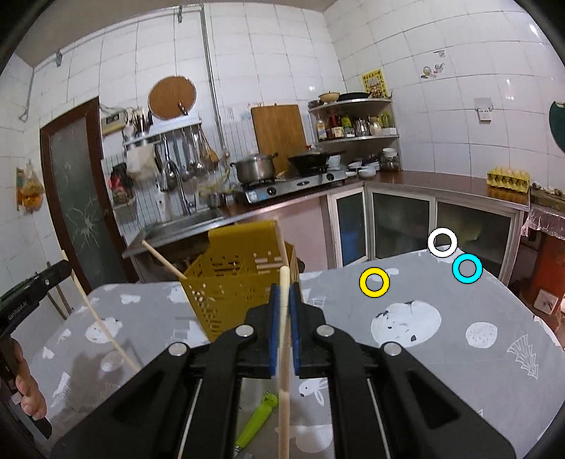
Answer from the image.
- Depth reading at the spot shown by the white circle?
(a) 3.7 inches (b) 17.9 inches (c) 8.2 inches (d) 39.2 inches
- d
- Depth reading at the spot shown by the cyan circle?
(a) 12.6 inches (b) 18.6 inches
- a
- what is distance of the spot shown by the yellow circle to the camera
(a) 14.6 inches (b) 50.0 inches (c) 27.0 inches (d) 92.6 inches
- a
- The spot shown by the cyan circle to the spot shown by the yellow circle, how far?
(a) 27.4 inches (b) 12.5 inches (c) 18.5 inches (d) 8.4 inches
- d
